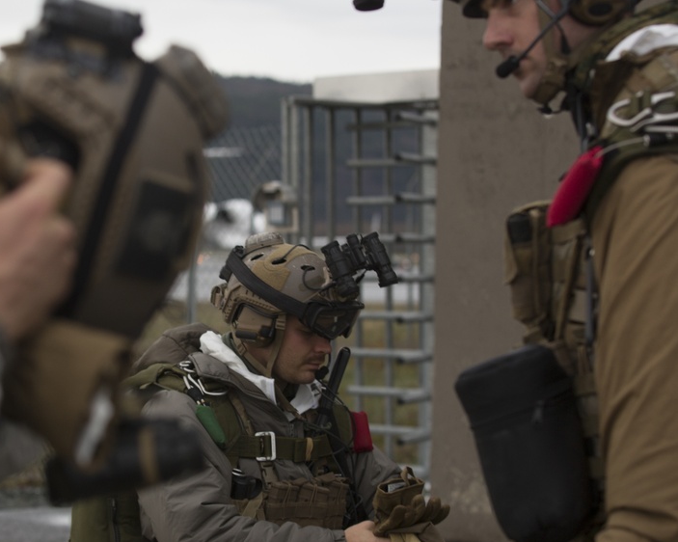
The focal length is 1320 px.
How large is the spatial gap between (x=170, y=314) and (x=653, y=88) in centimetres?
96

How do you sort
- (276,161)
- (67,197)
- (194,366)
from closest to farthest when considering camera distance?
(67,197) → (194,366) → (276,161)

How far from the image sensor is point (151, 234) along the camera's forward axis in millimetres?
1676

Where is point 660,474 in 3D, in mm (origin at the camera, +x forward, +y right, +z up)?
(2168, 527, -333)

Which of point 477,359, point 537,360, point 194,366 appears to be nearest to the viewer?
point 537,360

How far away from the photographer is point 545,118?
6036 mm

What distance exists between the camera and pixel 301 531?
3.63m

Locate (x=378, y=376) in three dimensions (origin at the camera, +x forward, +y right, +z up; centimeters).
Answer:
(1382, 41, -110)

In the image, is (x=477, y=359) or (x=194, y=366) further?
(x=477, y=359)

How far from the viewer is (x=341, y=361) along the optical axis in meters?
4.14

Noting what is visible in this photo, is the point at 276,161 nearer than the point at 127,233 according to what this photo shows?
No

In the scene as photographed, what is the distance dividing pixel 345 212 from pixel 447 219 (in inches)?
406

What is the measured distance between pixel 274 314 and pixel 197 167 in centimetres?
219

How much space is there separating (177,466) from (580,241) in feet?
3.73

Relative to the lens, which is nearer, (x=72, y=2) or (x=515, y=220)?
(x=72, y=2)

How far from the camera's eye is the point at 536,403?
8.18 feet

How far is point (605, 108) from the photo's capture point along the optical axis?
8.32ft

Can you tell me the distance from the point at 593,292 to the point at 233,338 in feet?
5.60

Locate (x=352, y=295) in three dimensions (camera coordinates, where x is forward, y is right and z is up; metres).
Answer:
(3.96, 0.04, -0.07)

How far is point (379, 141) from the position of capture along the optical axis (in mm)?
12209

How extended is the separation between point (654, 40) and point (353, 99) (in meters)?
5.23

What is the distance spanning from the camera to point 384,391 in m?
7.88

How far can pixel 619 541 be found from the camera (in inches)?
85.3
